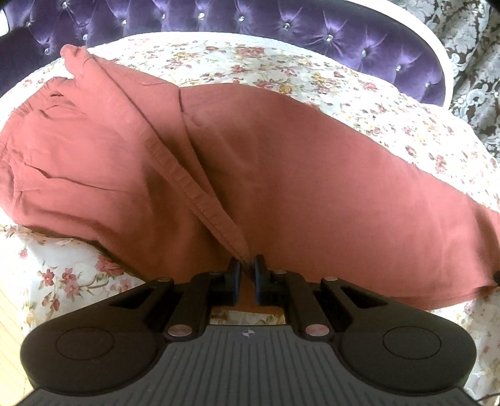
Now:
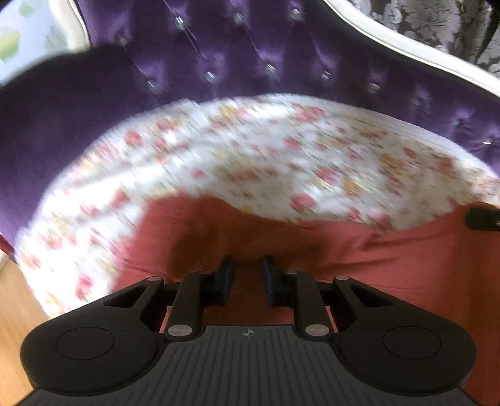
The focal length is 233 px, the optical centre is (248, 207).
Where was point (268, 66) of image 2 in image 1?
[121, 19]
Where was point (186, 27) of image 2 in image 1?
[67, 6]
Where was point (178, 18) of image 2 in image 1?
[63, 1]
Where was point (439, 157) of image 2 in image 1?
[247, 47]
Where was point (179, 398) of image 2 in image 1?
on the gripper
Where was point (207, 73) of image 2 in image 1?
[81, 34]
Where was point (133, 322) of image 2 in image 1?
on the gripper
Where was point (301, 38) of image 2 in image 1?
out of view
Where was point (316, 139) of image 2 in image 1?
[131, 54]
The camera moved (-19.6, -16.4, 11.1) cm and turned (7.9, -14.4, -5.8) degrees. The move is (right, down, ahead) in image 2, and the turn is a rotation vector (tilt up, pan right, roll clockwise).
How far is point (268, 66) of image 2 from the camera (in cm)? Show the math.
Match in image 1: (121, 19)
Lens distortion: too large to triangulate
Depth by eye ~ 36.8 cm
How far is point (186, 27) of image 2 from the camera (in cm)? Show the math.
Match in image 1: (67, 6)
Lens distortion: too large to triangulate
Depth by eye ~ 30.5 cm
